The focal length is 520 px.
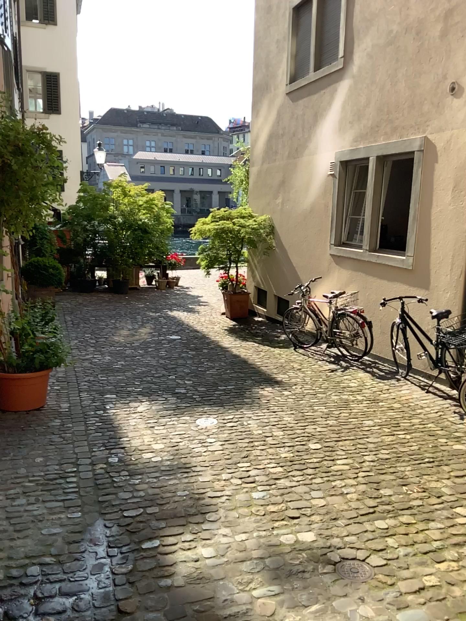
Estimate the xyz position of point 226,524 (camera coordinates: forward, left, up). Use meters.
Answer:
(2.91, 0.05, -1.21)

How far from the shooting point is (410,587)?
2.40 meters

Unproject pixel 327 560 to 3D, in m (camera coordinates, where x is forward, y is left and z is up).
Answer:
(2.61, -0.47, -1.27)

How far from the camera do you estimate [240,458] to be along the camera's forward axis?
3.78m

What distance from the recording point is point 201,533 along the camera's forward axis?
9.23 ft

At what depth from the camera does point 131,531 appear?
2820 millimetres

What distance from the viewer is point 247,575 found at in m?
2.49

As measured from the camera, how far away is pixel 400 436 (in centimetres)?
424

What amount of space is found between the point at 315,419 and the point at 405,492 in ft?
4.46

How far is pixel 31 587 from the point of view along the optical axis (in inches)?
92.6

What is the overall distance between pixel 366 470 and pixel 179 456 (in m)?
1.34

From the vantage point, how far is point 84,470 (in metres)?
3.51

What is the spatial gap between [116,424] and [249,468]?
1.33 m

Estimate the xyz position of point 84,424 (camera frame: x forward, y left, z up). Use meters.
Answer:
(4.33, 1.25, -0.97)

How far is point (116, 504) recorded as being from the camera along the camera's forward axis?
3.09m
